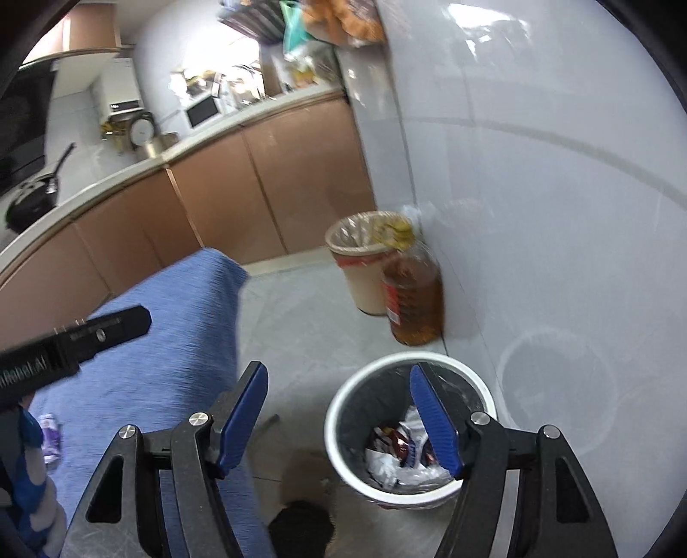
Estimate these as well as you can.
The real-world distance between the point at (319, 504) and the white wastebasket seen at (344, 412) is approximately 11 inches.
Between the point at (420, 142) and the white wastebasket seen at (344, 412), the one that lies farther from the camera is the point at (420, 142).
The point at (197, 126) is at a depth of 49 inches.
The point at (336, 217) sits 44 inches from the camera.
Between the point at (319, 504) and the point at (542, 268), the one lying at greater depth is the point at (319, 504).
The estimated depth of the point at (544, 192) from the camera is 6 inches.
